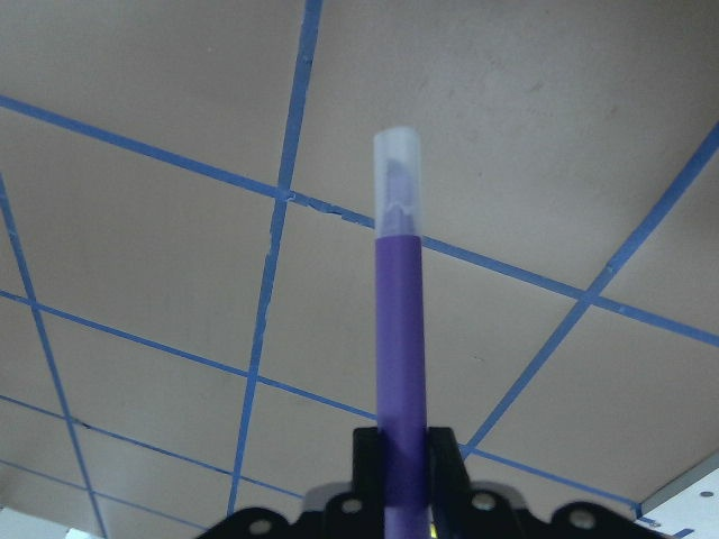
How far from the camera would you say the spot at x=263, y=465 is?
Roughly 0.67 m
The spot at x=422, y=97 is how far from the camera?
Roughly 0.32 m
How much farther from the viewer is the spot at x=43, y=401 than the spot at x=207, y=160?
Roughly 0.31 m
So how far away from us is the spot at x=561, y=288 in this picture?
Roughly 0.38 m
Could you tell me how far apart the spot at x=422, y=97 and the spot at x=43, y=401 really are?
Roughly 0.65 m
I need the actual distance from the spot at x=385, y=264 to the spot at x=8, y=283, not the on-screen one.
Roughly 0.51 m
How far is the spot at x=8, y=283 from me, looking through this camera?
Roughly 0.53 m
